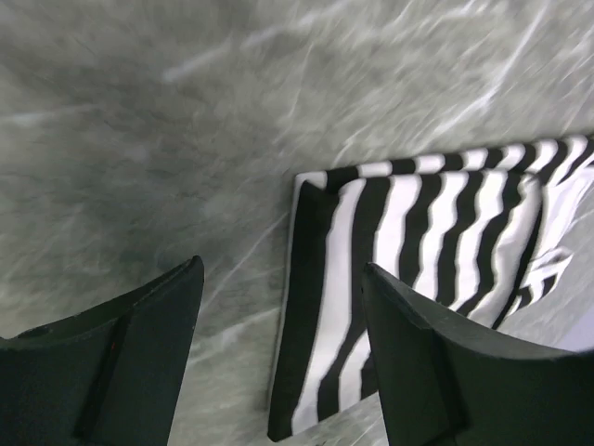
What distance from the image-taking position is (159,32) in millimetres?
114

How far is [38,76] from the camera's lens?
0.343ft

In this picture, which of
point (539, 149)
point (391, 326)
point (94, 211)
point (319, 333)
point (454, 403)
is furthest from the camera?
point (539, 149)

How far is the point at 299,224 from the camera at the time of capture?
0.580 feet

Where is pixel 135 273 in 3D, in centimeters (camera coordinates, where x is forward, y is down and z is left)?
(15.1, 2.0, 6.7)

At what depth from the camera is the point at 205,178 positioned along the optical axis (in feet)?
0.482

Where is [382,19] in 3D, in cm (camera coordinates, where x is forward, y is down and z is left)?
(15.3, -8.7, -3.7)

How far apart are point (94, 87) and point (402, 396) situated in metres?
0.128

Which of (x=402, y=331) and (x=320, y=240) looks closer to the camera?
(x=402, y=331)

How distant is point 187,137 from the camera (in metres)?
0.135

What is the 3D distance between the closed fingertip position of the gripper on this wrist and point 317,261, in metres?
0.041

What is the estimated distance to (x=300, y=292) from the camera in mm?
197

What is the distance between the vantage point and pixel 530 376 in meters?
0.045

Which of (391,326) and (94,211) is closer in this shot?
(391,326)

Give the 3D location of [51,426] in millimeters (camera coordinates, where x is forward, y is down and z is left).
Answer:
(64, 36, 43)

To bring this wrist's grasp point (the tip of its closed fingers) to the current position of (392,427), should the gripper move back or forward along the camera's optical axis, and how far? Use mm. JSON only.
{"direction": "back", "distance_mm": 45}

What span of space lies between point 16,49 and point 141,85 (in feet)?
0.108

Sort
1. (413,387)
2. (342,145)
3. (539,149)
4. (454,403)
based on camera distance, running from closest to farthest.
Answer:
(454,403) → (413,387) → (342,145) → (539,149)

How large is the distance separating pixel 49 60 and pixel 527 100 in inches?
10.25

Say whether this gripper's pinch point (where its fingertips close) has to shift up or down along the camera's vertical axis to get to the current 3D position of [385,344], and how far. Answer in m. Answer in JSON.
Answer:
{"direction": "down", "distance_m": 0.019}

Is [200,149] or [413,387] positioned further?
[200,149]

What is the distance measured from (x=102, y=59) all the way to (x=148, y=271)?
0.274 feet

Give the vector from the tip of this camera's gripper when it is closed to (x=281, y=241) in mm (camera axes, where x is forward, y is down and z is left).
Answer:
(35, -10, 1)

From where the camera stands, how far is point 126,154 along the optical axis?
12.7 centimetres

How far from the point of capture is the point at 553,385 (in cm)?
4.4

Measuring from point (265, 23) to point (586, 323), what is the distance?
0.790 metres

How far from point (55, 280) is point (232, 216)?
72 millimetres
